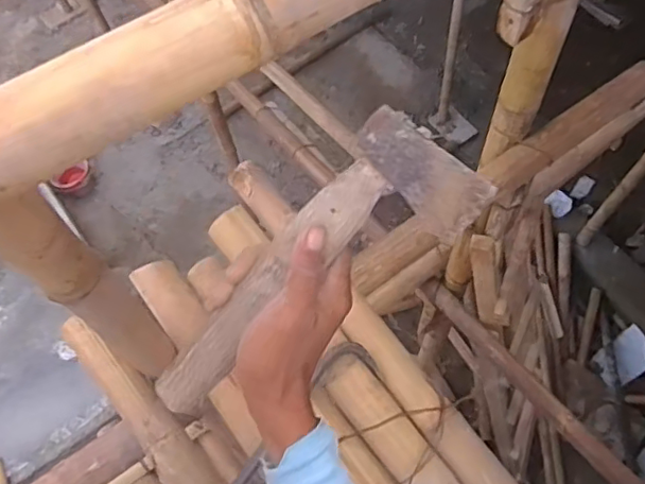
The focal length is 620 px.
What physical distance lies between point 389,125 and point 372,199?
4.8cm

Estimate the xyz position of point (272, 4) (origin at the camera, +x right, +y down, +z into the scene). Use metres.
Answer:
(-0.031, -0.147, 0.386)

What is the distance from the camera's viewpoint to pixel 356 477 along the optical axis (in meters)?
0.78

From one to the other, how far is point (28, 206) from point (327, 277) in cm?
25.2

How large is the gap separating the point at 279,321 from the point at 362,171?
108 mm

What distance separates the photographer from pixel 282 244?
418 millimetres

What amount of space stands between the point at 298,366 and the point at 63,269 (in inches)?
10.78

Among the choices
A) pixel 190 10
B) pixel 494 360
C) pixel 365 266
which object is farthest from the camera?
pixel 494 360

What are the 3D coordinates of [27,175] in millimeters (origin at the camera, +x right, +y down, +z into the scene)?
(-173, -39, 371)

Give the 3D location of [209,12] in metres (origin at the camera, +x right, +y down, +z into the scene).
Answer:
(-0.069, -0.140, 0.381)

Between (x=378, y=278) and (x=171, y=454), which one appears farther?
(x=378, y=278)

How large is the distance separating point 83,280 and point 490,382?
156.8 cm

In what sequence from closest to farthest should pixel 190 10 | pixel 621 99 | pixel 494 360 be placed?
1. pixel 190 10
2. pixel 621 99
3. pixel 494 360

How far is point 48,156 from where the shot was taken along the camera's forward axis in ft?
1.21

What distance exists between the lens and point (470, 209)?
0.39m

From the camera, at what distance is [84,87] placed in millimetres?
363

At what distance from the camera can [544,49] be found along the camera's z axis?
2.762 ft

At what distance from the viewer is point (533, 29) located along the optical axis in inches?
31.59

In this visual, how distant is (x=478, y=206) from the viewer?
392 millimetres

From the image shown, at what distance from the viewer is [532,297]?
200.0 centimetres

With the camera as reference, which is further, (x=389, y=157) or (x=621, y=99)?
(x=621, y=99)

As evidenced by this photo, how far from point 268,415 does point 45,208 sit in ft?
0.84

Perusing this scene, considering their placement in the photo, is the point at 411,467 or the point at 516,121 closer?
the point at 411,467
